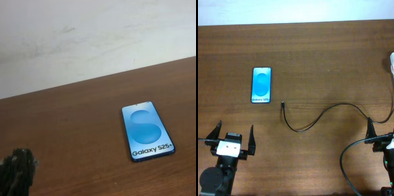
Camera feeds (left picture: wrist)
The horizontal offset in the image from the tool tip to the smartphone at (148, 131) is 2 in to the right.
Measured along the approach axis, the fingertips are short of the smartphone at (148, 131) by 8 in.
